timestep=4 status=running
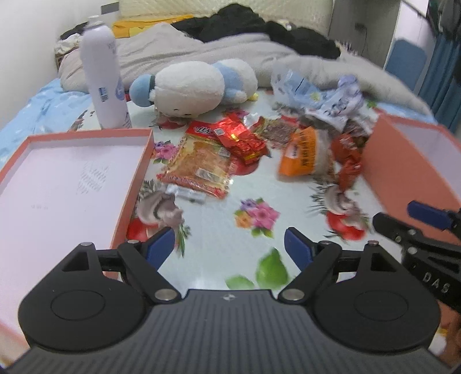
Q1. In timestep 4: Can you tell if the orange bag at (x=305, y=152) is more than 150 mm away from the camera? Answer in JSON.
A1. {"estimate": true}

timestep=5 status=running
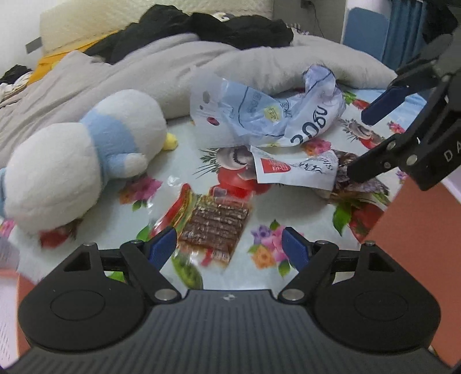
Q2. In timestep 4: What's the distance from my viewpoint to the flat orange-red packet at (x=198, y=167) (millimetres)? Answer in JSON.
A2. {"estimate_mm": 314}

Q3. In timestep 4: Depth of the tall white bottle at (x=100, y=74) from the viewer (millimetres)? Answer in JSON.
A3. {"estimate_mm": 254}

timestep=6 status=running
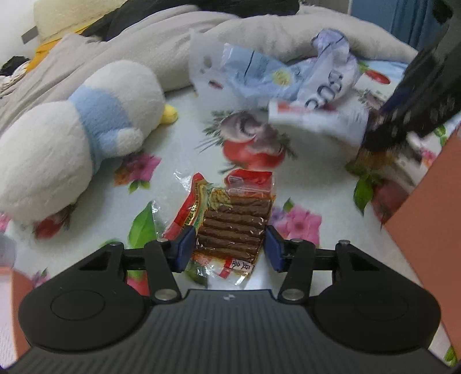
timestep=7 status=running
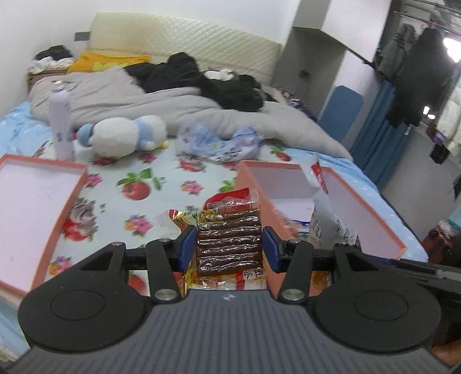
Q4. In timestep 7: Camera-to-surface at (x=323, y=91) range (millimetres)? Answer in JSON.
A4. {"estimate_mm": 1891}

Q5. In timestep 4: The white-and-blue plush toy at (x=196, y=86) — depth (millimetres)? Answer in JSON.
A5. {"estimate_mm": 339}

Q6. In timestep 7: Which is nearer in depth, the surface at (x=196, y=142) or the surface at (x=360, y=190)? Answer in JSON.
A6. {"estimate": "surface at (x=196, y=142)"}

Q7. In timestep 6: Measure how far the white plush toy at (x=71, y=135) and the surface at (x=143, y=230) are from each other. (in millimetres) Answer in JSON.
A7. {"estimate_mm": 107}

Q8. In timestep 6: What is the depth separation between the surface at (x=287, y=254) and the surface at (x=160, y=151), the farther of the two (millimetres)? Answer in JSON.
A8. {"estimate_mm": 132}

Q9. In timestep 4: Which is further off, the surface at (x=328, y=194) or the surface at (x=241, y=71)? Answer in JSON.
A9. {"estimate": "surface at (x=241, y=71)"}

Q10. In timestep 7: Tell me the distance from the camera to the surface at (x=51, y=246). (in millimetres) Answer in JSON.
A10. {"estimate_mm": 271}

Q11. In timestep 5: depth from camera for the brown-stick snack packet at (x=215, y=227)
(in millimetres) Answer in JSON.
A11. {"estimate_mm": 212}

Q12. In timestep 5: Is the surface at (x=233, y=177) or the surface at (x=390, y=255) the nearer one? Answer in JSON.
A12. {"estimate": "surface at (x=390, y=255)"}

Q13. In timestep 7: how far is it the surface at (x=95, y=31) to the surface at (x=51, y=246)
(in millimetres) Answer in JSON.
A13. {"estimate_mm": 1978}

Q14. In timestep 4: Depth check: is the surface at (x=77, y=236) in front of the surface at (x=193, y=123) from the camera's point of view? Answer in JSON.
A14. {"estimate": true}

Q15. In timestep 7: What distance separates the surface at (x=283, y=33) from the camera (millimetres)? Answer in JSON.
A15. {"estimate_mm": 1802}

